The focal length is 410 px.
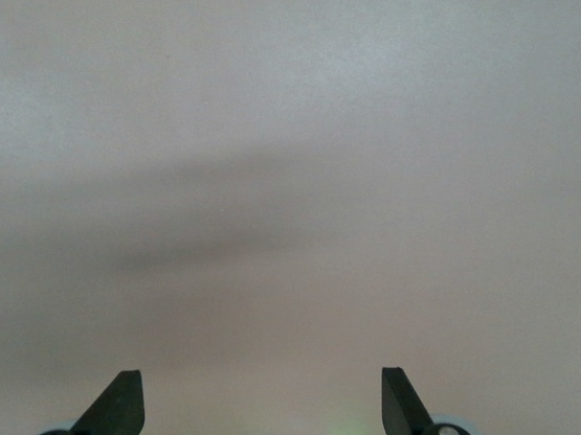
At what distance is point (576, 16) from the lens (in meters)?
0.51

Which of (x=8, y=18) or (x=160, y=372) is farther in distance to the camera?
(x=160, y=372)

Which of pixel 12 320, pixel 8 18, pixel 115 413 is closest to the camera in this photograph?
pixel 115 413

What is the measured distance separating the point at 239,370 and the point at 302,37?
0.52 meters

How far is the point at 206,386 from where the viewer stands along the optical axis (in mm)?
674

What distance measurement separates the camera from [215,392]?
67.7 centimetres

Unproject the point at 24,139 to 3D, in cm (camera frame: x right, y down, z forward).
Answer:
(-37.2, -10.9, 56.3)

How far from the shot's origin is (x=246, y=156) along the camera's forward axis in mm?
571

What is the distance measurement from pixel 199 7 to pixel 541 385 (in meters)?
0.78

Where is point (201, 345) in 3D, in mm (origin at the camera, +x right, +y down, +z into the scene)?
(-145, 209, 654)

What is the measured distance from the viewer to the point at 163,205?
59.1 centimetres

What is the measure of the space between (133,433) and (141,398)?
0.01 meters

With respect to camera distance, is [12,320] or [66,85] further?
[12,320]

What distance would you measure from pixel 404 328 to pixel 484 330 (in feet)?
0.42

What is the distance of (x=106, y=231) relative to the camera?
23.71 inches

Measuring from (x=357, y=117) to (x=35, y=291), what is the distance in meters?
0.56

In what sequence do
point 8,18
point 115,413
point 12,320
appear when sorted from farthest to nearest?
point 12,320
point 8,18
point 115,413

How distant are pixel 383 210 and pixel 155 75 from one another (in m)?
0.37

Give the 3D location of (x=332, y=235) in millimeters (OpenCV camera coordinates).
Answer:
(62, 27, 602)

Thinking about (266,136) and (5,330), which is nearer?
(266,136)

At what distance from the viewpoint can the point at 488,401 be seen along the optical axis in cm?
67.8

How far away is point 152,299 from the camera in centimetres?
63.3

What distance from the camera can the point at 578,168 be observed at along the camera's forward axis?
568 mm
